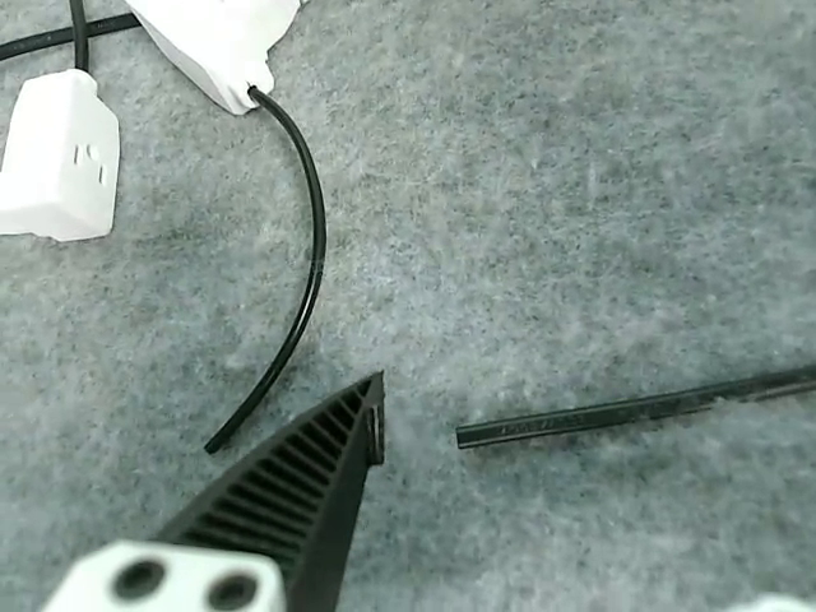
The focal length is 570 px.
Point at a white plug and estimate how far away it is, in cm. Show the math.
Location: (60, 162)
Opposite edges: (52, 237), (70, 71)
Size in the image = √((70 - 52)² + (237 - 71)²) = 167 px
True size ≈ 5.4 cm
Depth = focal length × true size / size in the image = 570 × 5.4 / 167 = 18.4 cm
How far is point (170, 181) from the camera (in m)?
0.193
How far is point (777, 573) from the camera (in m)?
0.121
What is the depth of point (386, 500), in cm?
14.3
